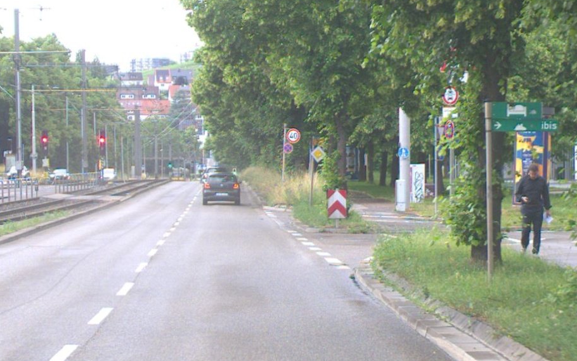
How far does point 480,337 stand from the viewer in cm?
1981

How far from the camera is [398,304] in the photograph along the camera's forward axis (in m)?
27.2

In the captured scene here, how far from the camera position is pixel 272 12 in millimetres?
60042

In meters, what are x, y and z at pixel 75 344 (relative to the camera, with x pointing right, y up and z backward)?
(-1.91, -1.47, -19.47)

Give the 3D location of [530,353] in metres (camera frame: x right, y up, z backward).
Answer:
(1.96, -1.39, -17.61)

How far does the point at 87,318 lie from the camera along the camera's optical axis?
23275mm

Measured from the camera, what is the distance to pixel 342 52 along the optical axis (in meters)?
60.4

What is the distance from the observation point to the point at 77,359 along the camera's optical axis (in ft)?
59.0

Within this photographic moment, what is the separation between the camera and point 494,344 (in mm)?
18973

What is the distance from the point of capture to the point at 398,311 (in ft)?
84.1

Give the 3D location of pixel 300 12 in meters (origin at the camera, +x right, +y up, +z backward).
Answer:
(0.32, 4.61, -60.10)

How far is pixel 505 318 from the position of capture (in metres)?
21.1
